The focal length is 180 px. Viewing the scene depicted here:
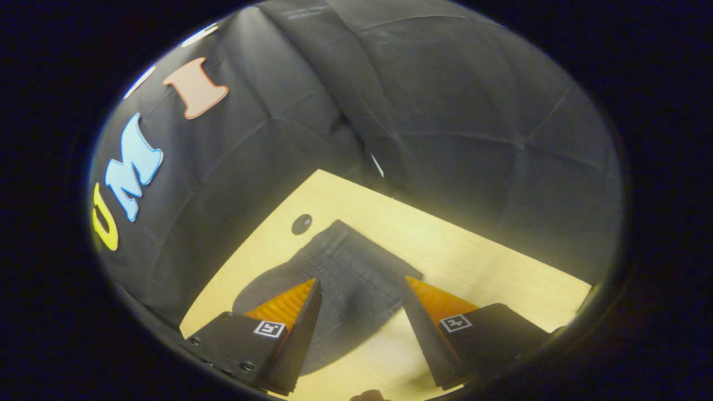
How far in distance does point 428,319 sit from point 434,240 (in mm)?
155

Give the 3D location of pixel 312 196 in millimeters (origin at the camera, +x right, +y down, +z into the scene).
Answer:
(-106, -22, 410)

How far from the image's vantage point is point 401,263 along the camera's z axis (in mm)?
204

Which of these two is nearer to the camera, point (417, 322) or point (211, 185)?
point (417, 322)

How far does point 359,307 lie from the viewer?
0.570 feet

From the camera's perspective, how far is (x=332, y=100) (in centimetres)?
49.1

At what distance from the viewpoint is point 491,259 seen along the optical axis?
0.522 ft

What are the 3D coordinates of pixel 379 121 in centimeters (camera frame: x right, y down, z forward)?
(6.3, -27.1, 45.4)

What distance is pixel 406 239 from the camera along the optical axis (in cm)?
23.3

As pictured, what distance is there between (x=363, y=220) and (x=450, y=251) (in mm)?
149

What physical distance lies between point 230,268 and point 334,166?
534 mm

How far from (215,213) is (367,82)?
0.63m

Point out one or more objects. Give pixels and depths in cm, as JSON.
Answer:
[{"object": "waist", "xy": [373, 250], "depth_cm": 22.8}, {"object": "jeans", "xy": [356, 278], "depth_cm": 20.5}]

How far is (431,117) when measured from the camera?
1.144 ft

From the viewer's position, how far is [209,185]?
0.41 metres

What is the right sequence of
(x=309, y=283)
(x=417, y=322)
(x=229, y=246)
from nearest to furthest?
(x=417, y=322), (x=309, y=283), (x=229, y=246)

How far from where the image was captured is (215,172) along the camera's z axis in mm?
414

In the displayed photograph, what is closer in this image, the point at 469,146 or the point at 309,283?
the point at 309,283
